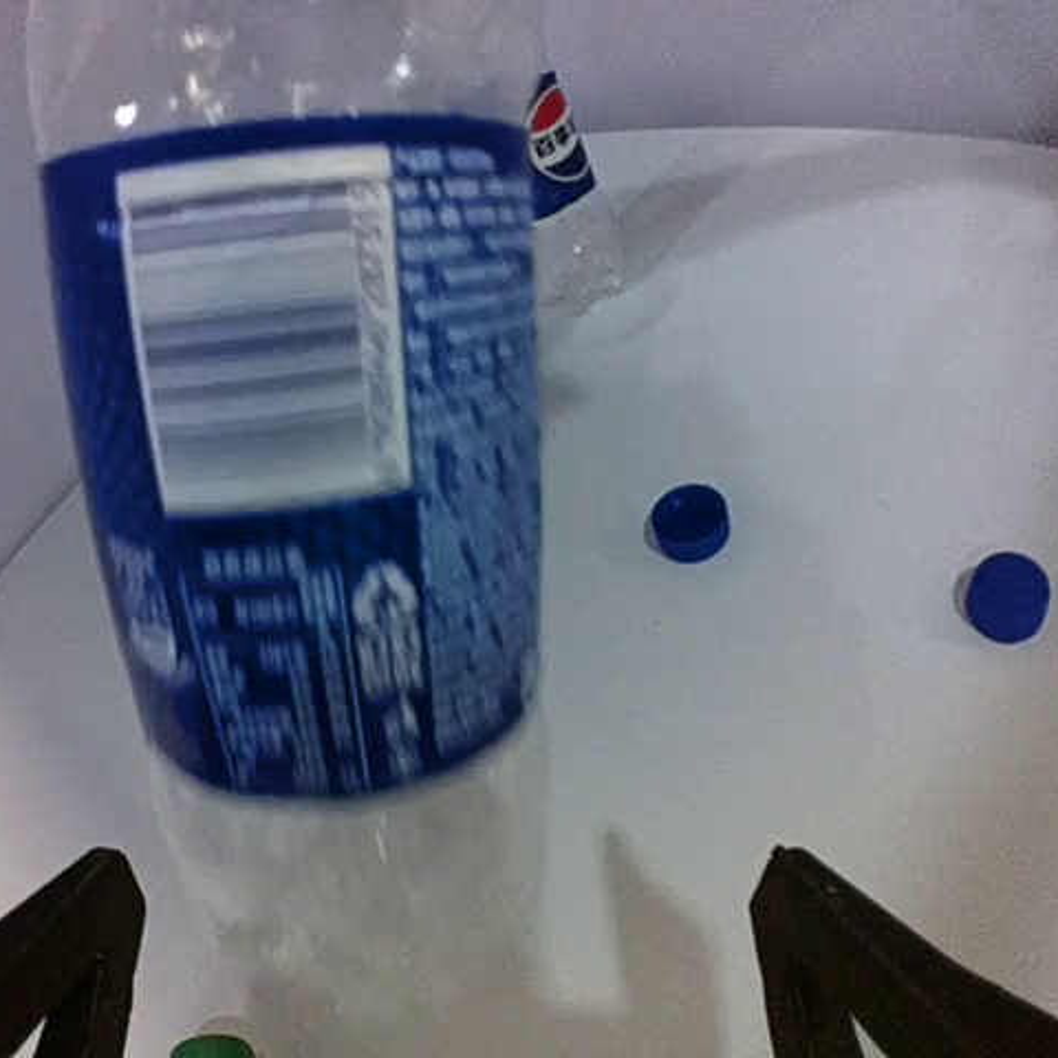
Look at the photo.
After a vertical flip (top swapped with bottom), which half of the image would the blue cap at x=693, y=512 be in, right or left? Right
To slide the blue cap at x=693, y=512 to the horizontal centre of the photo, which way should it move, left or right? Left
